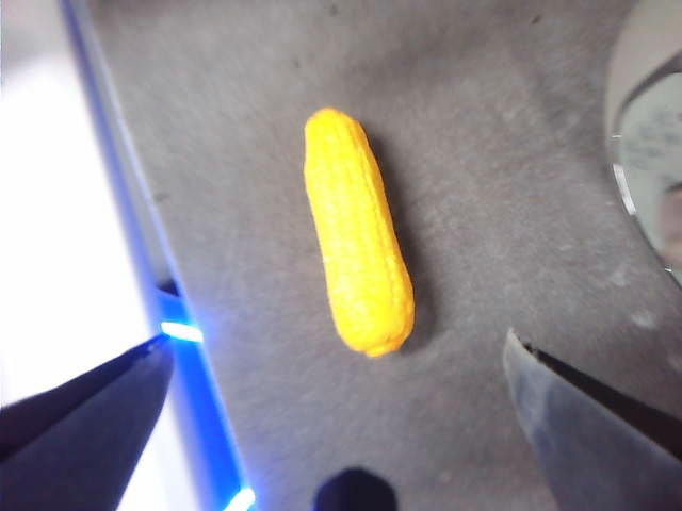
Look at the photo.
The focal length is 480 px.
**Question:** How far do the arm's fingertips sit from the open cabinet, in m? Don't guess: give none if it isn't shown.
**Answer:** none

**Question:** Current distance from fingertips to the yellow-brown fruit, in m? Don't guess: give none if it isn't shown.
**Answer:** none

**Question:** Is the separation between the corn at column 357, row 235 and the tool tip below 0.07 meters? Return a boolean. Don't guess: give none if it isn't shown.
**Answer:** False

